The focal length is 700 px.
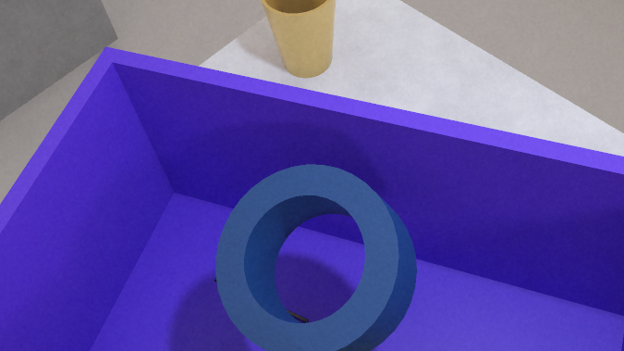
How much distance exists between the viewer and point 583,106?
1679mm

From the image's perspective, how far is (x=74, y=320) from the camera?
510 mm

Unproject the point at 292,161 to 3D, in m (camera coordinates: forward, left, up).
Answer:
(0.505, 0.014, 0.010)

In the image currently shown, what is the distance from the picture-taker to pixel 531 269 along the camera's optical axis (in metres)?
0.512

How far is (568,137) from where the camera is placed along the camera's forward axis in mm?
615

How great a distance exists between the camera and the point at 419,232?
1.723 ft

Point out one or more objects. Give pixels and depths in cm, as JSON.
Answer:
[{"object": "cup", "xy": [304, 30], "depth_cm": 61.9}]

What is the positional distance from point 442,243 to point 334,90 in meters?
0.210

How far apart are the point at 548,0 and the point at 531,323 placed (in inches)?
60.72

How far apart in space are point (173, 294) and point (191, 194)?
92 mm

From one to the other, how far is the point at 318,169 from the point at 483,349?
0.201 m

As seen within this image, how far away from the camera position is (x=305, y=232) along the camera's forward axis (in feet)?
1.913

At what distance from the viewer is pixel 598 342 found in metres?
0.511

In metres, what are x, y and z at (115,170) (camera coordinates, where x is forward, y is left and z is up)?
(0.516, 0.147, 0.003)

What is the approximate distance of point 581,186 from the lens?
415 millimetres
